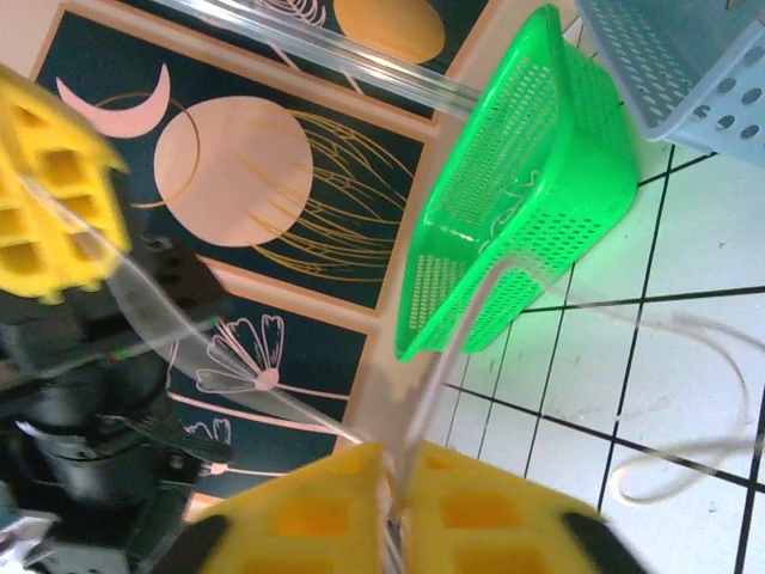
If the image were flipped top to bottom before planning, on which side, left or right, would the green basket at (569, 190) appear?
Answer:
Right.
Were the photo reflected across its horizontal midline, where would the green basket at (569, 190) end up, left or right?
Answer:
Right.
